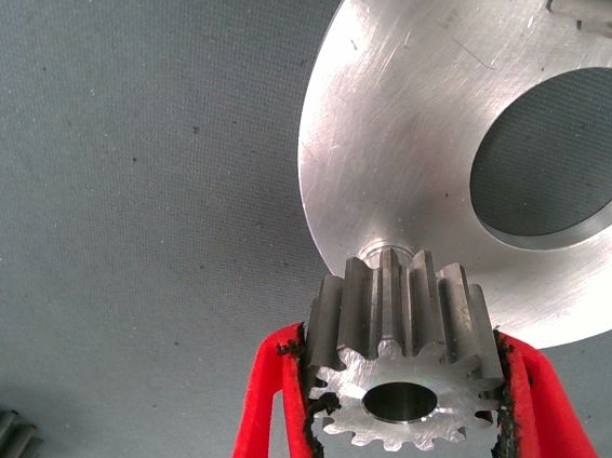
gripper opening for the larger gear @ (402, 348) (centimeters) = 4
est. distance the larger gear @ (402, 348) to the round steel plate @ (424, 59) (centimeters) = 6
